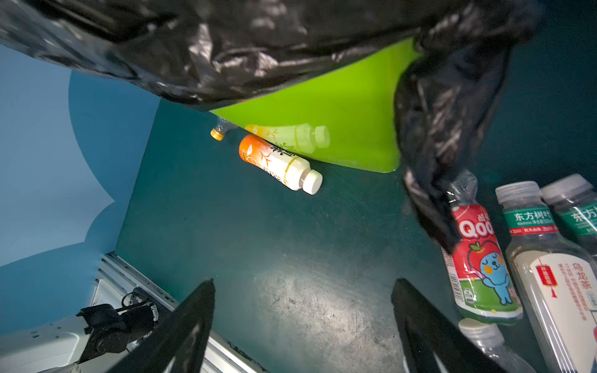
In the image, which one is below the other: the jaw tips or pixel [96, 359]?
pixel [96, 359]
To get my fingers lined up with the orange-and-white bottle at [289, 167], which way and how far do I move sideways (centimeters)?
left: 1.5
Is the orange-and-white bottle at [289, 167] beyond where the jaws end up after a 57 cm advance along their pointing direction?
no
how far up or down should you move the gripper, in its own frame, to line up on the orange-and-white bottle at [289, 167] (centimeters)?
down: 7.7
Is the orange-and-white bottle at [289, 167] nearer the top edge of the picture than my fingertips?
yes
